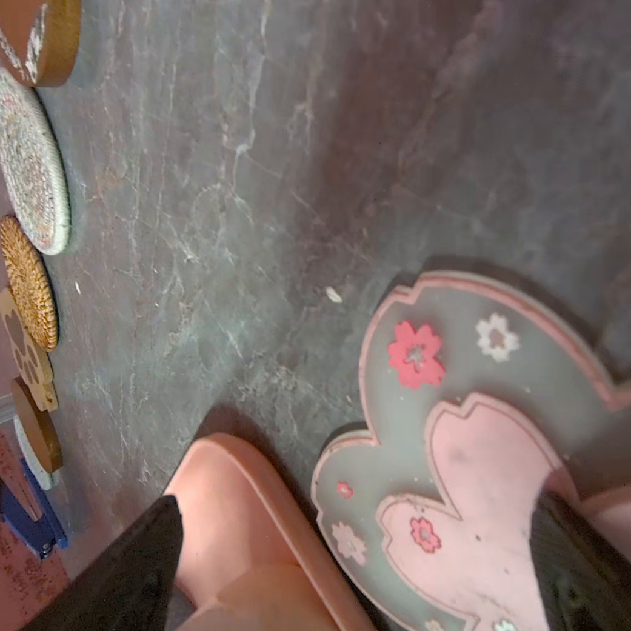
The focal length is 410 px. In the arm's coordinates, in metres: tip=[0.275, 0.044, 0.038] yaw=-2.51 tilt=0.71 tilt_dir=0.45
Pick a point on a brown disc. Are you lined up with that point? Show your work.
Brown disc: at (21, 256)
Spot straight below the gripper: (418, 445)
Offset right in the image ≈ -0.349 m
Offset up in the image ≈ -0.008 m (measured in the arm's xy plane; from this camera angle, the point appears above the landing spot)
Image right, in the arm's axes = (cos(yaw), sin(yaw)) = (cos(-2.51), sin(-2.51)) = (-0.807, -0.590)
Image up, in the arm's axes = (-sin(yaw), cos(yaw)) = (0.590, -0.807)
Move = offset right × image right + offset up × image up = -0.349 × (-0.807, -0.590) + (-0.008) × (0.590, -0.807) = (0.277, 0.212) m
Goal = tip + move = (0.275, 0.044) + (0.277, 0.212) = (0.552, 0.256) m
Distance to move = √(0.277² + 0.212²) = 0.349 m
Lined up (within 0.02 m)? 0.349 ≥ 0.02, so no
